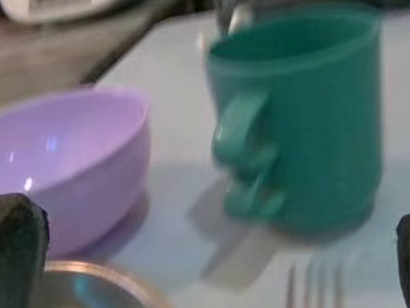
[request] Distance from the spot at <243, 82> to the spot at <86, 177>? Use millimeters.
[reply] 83 millimeters
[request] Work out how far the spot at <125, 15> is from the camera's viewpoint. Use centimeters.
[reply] 81.7 centimeters
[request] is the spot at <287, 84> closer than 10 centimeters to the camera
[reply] no
